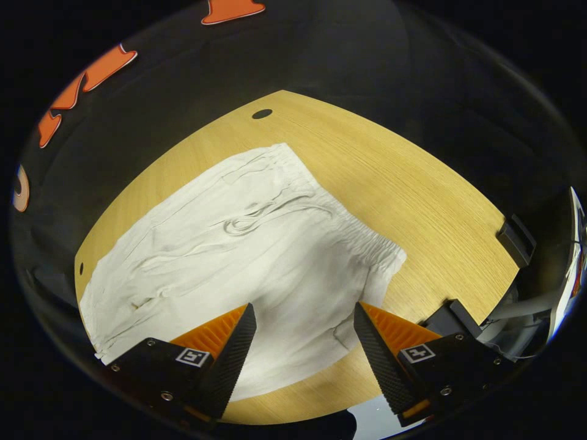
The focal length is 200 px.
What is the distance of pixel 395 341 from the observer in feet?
0.25

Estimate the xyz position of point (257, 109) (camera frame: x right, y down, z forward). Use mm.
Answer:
(-101, -342, 448)

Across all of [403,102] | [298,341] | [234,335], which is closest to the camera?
[234,335]

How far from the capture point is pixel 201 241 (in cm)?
25.0

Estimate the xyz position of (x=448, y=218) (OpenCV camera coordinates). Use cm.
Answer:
(20.6, -0.4, 20.1)

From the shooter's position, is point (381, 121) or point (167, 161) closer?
point (167, 161)

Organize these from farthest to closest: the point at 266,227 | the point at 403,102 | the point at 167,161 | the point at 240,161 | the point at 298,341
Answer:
the point at 403,102, the point at 167,161, the point at 240,161, the point at 266,227, the point at 298,341

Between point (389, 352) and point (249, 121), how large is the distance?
1.684 feet

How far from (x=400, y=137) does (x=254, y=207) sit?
297 mm

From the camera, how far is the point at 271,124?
1.254ft

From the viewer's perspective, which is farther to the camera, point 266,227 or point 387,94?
point 387,94

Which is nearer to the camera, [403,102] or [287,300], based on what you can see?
[287,300]

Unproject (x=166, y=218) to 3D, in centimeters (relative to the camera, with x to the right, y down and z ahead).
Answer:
(-22.4, -0.5, 29.2)

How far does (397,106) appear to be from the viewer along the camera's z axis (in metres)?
0.53

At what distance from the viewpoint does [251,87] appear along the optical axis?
0.44 metres

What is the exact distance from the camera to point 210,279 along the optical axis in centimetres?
21.7

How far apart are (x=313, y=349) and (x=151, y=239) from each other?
0.31 meters

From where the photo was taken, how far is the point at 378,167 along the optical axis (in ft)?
0.87

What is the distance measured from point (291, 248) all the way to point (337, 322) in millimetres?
106

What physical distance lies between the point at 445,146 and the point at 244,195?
777 mm

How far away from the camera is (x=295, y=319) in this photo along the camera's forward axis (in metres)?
0.17

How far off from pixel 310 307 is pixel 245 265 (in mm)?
92

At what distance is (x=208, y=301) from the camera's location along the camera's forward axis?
203 mm
